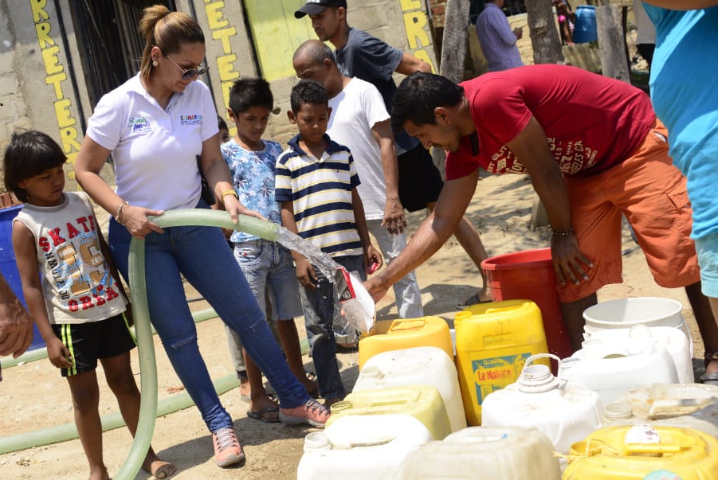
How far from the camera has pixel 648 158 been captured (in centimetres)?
347

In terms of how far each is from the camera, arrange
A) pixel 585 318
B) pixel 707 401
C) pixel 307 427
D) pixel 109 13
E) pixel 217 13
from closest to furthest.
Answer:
pixel 707 401
pixel 585 318
pixel 307 427
pixel 217 13
pixel 109 13

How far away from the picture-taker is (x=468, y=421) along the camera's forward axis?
133 inches

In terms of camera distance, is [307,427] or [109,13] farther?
[109,13]

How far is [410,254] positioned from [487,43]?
15.2ft

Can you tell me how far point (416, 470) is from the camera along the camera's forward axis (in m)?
2.14

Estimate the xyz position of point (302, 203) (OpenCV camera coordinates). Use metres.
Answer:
(-0.28, -0.18, 4.14)

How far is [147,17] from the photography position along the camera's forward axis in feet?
12.2

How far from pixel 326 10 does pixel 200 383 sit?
250 cm

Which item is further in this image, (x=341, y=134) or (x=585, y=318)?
(x=341, y=134)

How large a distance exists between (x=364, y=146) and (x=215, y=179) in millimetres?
1123

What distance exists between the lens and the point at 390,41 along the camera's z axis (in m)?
8.29

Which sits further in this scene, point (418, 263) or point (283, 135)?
point (283, 135)

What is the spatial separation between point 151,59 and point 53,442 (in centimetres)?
219

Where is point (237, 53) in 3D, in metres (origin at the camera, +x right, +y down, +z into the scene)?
(-1.26, -1.93, 8.70)

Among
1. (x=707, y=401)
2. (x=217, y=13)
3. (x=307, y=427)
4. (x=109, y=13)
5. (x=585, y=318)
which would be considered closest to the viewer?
(x=707, y=401)

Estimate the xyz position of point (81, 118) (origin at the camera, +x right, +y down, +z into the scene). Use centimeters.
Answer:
(-304, -134, 923)

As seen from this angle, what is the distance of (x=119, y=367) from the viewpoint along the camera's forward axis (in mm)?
3770

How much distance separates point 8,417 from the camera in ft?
17.1

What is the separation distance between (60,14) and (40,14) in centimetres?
23

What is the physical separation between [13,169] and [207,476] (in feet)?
5.06

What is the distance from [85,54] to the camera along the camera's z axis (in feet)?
30.1

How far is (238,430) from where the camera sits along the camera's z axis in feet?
13.9
